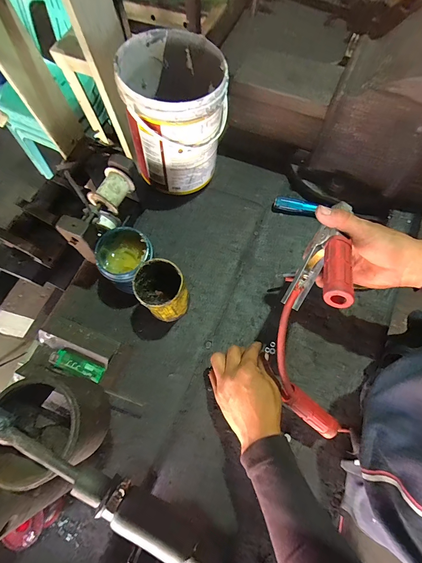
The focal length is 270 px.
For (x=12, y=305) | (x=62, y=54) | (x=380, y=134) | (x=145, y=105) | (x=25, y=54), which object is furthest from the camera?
(x=12, y=305)

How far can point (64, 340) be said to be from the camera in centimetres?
39.8

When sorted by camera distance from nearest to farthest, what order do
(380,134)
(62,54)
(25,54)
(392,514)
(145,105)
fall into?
(392,514) → (145,105) → (380,134) → (25,54) → (62,54)

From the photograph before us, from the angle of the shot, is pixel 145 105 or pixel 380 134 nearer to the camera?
pixel 145 105

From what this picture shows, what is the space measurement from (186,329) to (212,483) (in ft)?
0.792

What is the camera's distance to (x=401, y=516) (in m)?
0.297

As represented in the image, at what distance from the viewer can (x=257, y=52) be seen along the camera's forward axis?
511mm

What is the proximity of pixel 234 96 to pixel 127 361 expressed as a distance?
20.66 inches

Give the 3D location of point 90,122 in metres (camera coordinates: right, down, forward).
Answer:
(-0.506, -0.670, 1.148)

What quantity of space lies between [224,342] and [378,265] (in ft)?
0.888

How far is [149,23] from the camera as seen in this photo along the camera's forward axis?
0.980 metres

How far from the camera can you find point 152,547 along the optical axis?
203mm

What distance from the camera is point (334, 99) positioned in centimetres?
42.5

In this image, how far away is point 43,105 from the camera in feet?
2.567

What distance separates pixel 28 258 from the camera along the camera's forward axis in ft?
2.282

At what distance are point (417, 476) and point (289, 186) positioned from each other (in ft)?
1.690

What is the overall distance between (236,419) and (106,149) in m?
0.947

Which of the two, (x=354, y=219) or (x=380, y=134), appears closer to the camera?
(x=354, y=219)

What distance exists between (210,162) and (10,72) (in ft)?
1.932

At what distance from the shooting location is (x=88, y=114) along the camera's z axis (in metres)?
1.121

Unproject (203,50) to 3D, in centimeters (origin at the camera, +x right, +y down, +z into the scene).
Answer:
(-1.3, -38.9, 45.8)

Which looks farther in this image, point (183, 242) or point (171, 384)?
point (183, 242)

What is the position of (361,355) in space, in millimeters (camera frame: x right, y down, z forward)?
(264, 131, 478)
